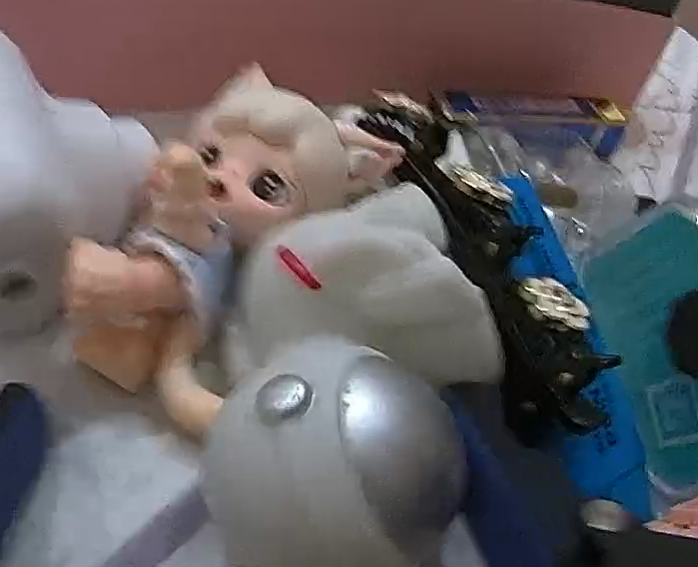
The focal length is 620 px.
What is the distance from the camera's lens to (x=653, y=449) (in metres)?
0.128

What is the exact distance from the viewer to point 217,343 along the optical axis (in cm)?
12.3

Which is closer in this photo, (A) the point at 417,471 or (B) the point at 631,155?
(A) the point at 417,471

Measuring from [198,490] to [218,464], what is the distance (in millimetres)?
30

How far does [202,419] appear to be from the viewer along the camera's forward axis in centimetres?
11.3

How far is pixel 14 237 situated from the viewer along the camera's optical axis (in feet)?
0.325

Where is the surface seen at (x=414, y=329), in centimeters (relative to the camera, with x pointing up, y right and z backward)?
(-0.8, 1.1, -10.2)

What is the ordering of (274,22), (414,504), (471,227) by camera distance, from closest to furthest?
(414,504)
(471,227)
(274,22)

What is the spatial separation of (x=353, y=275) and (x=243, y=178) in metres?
0.037

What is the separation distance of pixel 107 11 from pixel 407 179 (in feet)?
0.299

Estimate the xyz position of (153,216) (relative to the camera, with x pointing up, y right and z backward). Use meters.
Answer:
(0.013, -0.038, -0.116)

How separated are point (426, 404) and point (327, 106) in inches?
5.04

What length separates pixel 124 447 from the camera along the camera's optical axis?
11.3cm

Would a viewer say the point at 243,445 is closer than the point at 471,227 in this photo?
Yes

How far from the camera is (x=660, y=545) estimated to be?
0.072 m

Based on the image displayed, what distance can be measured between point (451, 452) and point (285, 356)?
3.0 centimetres

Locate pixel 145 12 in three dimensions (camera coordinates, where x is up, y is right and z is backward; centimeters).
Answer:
(7.3, -5.3, -14.7)

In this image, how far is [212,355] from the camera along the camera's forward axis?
12.3 centimetres

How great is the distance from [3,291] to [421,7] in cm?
14.2

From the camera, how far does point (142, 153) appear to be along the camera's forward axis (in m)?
0.128

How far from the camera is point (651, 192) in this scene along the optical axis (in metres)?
0.210

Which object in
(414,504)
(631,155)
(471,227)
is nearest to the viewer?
(414,504)

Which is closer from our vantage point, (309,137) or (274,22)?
(309,137)
